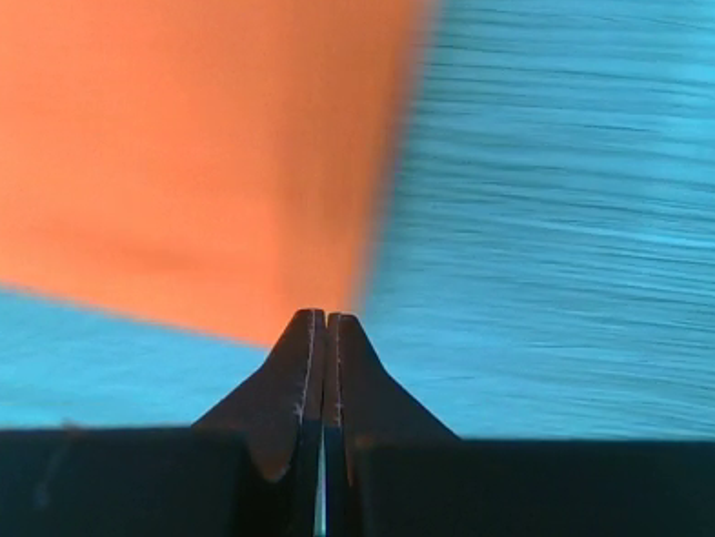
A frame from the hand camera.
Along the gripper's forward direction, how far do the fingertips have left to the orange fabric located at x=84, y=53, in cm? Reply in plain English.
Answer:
6.5cm forward.
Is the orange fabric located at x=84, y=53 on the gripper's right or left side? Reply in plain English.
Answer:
Left, judging by the image.
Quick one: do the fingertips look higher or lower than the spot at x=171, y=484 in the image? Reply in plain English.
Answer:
The fingertips are higher in the image.
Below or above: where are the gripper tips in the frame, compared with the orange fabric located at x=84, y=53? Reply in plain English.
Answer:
In the frame, the gripper tips are below the orange fabric located at x=84, y=53.
